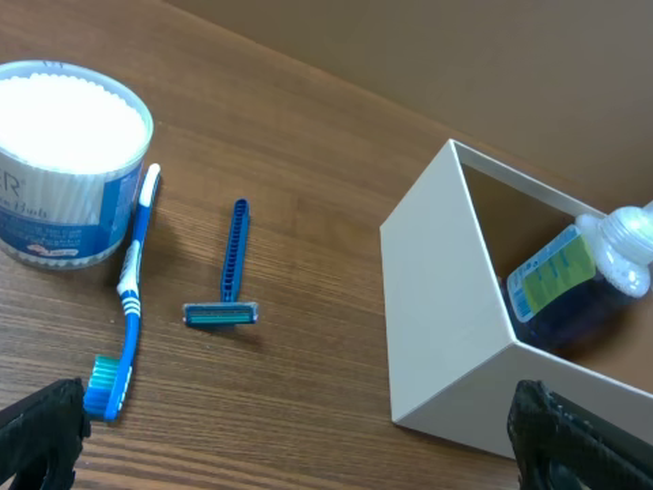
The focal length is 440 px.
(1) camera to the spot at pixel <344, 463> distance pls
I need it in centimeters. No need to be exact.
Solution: 24
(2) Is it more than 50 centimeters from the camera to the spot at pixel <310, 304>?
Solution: no
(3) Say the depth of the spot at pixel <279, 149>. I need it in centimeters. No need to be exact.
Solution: 42
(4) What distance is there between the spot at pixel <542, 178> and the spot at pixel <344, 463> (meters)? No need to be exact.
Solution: 0.59
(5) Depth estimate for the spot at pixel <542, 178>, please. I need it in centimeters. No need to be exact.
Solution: 68
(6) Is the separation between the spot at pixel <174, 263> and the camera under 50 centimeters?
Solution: yes
